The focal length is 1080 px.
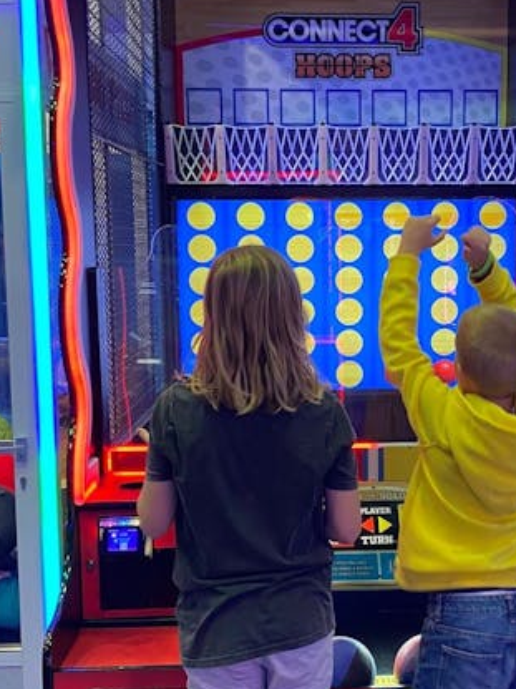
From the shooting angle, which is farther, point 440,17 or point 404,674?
point 440,17

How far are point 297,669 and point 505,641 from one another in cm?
45

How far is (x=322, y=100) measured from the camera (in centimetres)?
368

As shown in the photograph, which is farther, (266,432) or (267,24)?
(267,24)

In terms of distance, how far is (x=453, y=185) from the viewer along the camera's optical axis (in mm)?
3387

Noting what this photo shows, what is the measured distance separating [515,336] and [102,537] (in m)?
1.24

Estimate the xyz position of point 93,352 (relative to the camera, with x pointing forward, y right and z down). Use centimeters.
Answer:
(286, -42, 2)

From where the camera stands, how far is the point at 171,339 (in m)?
3.29

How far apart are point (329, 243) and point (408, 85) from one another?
2.47ft

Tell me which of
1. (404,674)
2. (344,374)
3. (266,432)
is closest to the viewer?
(266,432)

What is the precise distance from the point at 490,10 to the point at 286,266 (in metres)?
1.92

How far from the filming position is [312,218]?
3.26 metres

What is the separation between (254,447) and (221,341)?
0.22 metres

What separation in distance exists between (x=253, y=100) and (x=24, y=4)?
2.76 ft

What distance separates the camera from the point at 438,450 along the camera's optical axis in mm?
2217

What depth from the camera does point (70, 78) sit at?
8.93 feet

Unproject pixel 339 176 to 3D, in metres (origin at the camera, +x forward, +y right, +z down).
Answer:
(3.39, 0.26, -0.52)

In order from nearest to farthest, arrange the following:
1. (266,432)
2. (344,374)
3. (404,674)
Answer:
(266,432) → (404,674) → (344,374)

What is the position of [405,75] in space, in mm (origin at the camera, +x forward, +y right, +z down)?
(3653, 499, -903)

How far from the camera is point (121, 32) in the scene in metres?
3.25

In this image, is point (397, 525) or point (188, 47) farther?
point (188, 47)

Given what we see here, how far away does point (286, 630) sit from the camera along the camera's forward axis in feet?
7.02

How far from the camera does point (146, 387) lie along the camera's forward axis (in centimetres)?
324
